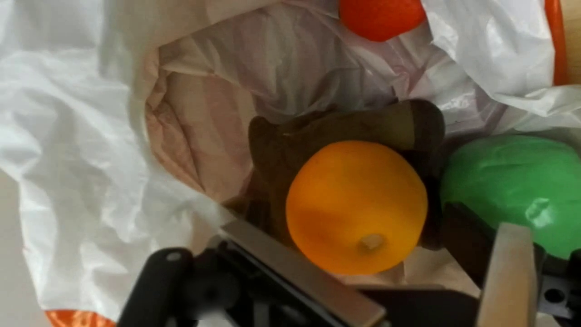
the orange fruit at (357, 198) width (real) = 2.8 in.
